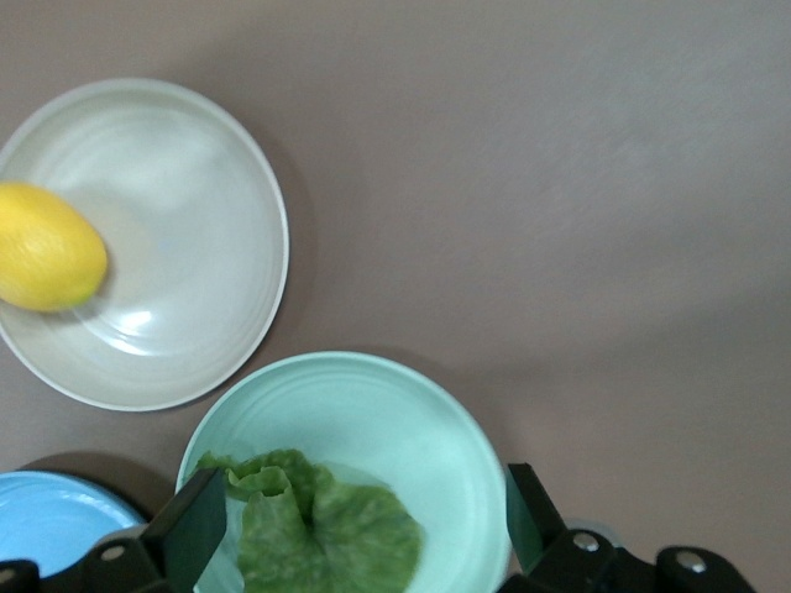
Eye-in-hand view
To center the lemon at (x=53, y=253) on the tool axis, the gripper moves 18.4cm left and 7.2cm up.
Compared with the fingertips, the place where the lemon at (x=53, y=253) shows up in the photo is higher.
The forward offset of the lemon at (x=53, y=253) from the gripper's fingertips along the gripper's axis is 11.7cm.
